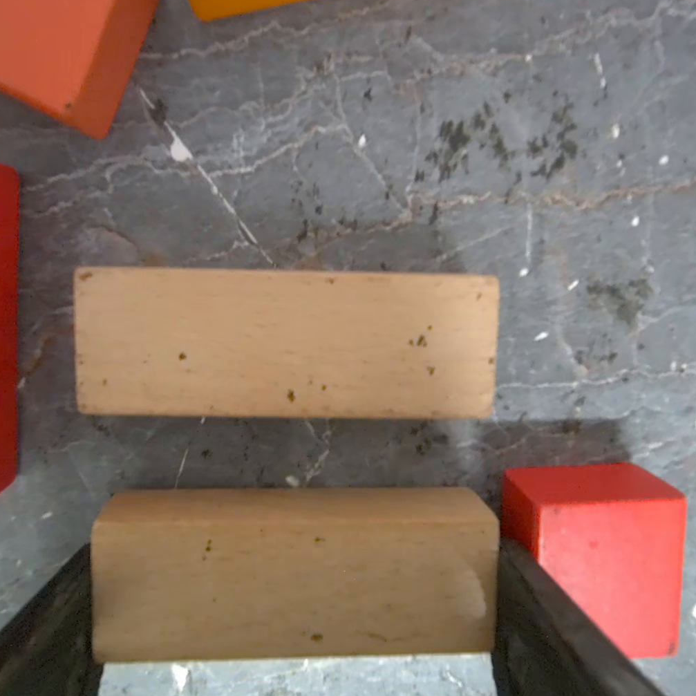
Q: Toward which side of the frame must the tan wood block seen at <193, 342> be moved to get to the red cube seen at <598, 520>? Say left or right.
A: right
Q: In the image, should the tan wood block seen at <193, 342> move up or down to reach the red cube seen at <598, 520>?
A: down
